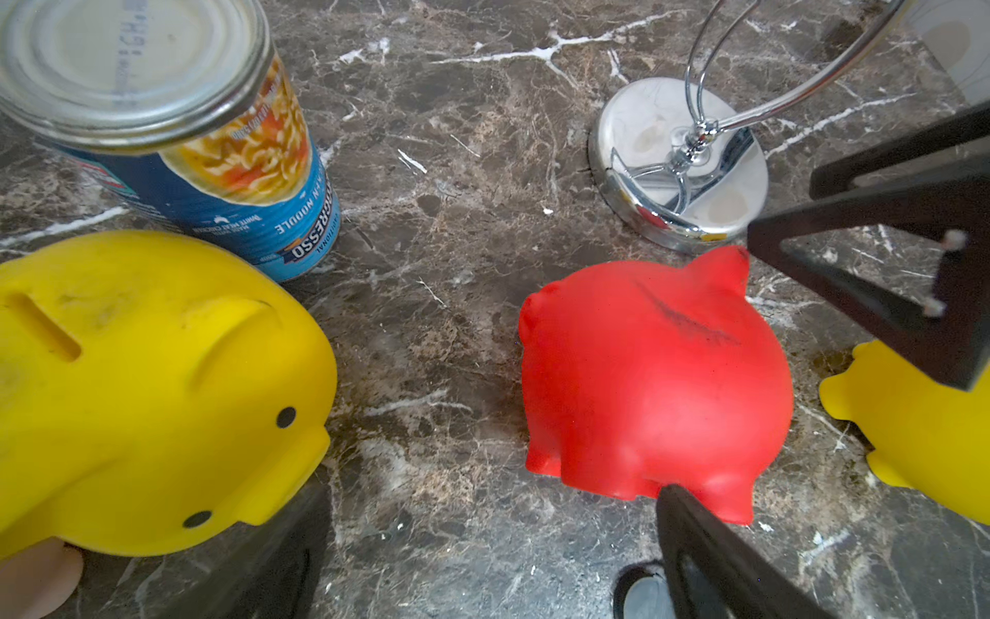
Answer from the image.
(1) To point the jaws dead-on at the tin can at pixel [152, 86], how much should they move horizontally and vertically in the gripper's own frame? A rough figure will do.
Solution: 11 centimetres to the left, 10 centimetres up
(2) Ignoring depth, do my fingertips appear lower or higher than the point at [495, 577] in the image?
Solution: higher
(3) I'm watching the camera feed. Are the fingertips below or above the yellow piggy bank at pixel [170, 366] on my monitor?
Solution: below
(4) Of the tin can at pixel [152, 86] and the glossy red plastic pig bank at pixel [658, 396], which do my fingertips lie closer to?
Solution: the glossy red plastic pig bank
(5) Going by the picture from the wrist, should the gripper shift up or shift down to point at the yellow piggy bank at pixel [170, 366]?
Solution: up
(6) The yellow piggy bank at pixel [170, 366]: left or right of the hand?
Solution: left
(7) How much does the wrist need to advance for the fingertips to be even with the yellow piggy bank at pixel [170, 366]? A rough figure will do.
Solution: 2 centimetres
